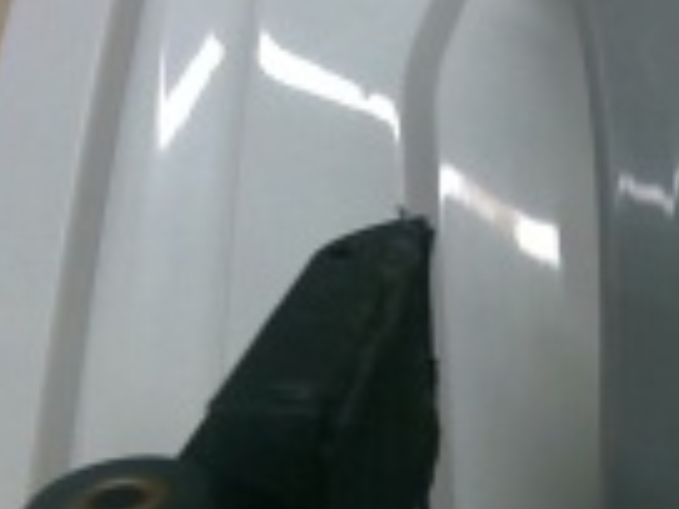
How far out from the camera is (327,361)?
78 mm

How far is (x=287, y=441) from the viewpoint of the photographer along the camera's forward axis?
0.071 m

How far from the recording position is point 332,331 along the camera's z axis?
82mm

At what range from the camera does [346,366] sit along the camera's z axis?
77 millimetres
